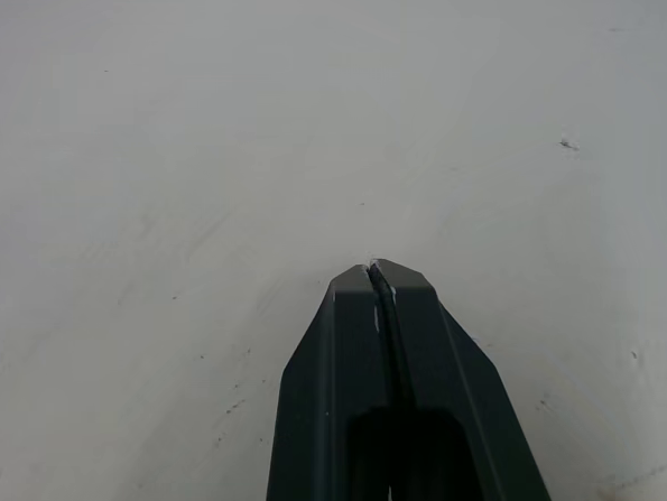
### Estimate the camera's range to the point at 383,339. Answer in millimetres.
Roughly 67 millimetres.

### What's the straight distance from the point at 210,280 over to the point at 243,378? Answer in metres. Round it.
That's roughly 0.03 metres.

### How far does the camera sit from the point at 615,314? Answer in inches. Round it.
The camera is 4 inches from the point at 615,314.

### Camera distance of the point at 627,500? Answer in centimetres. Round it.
It's roughly 8 centimetres from the lens.

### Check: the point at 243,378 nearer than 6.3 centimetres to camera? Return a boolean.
false

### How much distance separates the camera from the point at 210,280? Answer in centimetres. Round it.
Maybe 11 centimetres.

